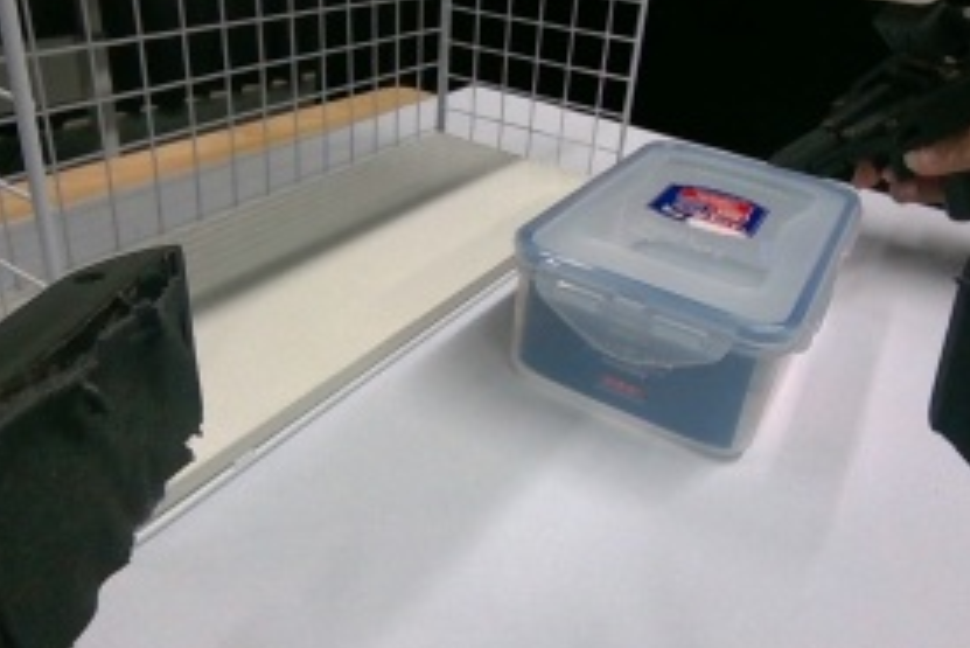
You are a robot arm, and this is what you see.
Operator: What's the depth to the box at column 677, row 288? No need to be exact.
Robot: roughly 300 millimetres
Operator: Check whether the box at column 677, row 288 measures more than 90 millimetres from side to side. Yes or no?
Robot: yes
